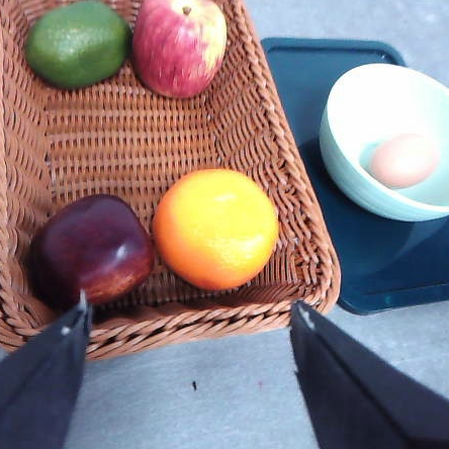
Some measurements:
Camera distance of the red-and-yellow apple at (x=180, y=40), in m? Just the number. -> 0.32
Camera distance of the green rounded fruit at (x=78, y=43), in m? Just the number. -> 0.32
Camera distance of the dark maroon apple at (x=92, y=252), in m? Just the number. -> 0.24
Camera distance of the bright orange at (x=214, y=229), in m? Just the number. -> 0.26
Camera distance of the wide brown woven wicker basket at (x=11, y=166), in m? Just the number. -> 0.27
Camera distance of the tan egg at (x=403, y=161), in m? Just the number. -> 0.39
